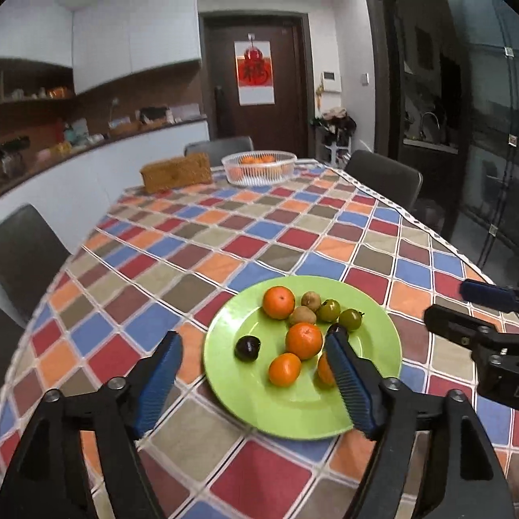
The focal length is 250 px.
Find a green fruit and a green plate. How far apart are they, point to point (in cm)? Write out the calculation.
Green fruit: at (329, 310), depth ~ 27.6 cm
Green plate: at (304, 409), depth ~ 19.8 cm
Offset across the image ~ 9.1 cm
Depth offset = 27.6 - 19.8 = 7.8 cm
Distance = sqrt(offset across the image**2 + depth offset**2) = sqrt(9.1**2 + 7.8**2) = 12.0 cm
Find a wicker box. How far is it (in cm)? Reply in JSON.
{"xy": [180, 172], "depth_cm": 79.1}
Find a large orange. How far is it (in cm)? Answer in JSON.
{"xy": [304, 339], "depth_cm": 23.7}
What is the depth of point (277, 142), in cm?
216.2
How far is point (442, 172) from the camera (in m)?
1.779
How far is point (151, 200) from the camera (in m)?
0.747
